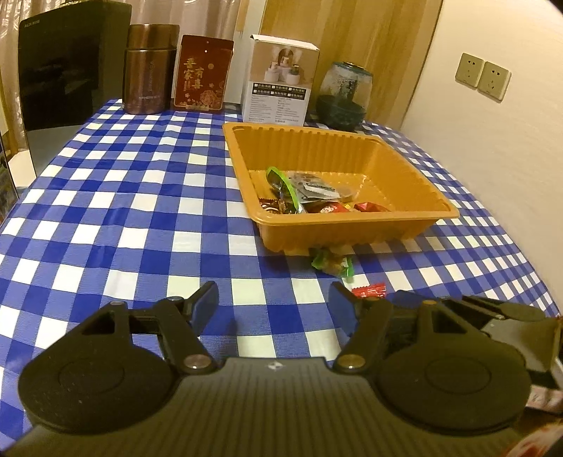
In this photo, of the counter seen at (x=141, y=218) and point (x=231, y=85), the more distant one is point (x=231, y=85).
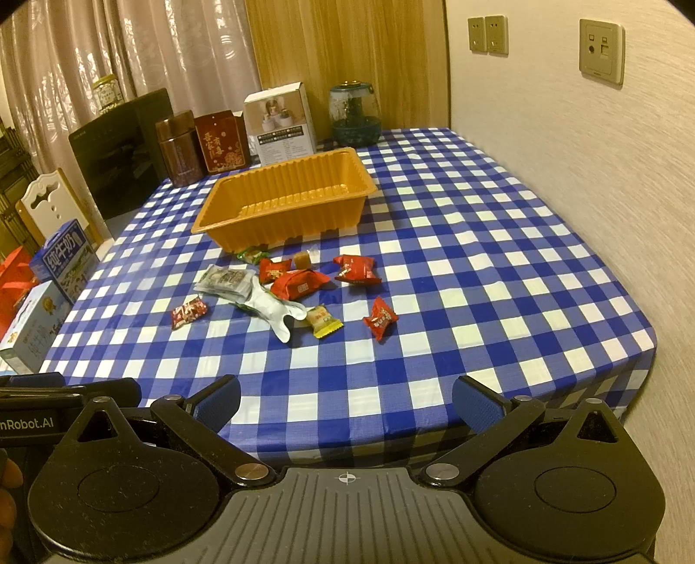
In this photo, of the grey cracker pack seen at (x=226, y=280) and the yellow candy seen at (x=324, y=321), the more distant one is the grey cracker pack.
